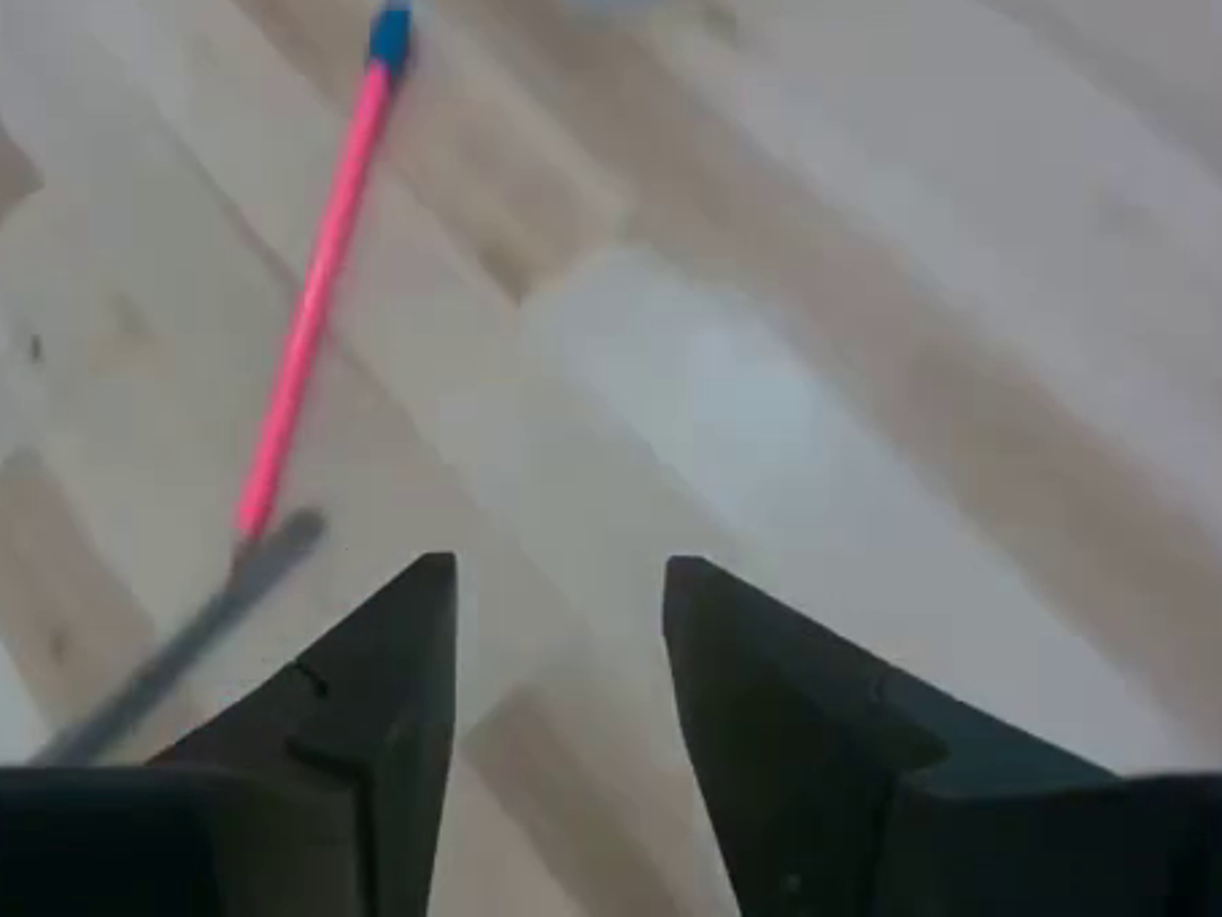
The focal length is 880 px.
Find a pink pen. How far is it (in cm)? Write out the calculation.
Location: (389, 31)
Endpoints: (251, 540), (402, 0)
Size in pixels = √((402 - 251)² + (540 - 0)²) = 561 px
Real size ≈ 17.3 cm
Distance = focal length · real size / size in pixels = 880 · 17.3 / 561 = 27.1 cm
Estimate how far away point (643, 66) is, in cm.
26.1
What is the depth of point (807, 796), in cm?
7.1
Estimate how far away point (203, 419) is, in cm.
26.1
